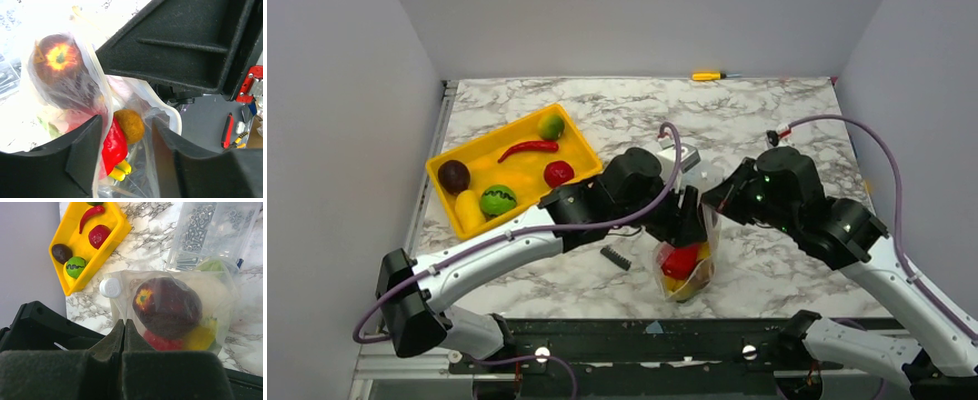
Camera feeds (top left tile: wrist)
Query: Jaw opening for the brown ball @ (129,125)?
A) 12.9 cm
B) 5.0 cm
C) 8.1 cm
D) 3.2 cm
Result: D) 3.2 cm
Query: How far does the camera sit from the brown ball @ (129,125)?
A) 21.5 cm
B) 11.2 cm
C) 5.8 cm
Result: A) 21.5 cm
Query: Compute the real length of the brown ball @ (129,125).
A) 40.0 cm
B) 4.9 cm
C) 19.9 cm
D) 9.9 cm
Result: B) 4.9 cm
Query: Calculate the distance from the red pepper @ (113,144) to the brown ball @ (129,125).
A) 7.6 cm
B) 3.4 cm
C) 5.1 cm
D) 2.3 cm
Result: B) 3.4 cm
